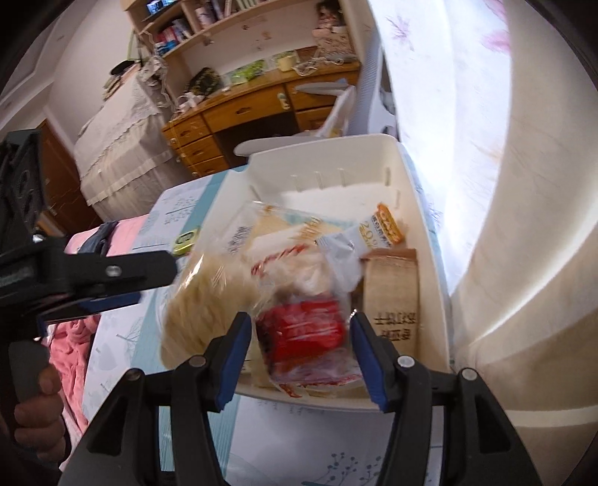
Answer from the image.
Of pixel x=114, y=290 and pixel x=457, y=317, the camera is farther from pixel x=457, y=317.
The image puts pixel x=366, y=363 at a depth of 8.7 centimeters.
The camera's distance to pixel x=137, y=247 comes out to 47.0 centimeters.
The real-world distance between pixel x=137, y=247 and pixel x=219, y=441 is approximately 48.4 centimeters.
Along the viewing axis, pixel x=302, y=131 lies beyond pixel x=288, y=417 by 84.5 centimeters.
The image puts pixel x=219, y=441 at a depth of 19.4 centimeters.
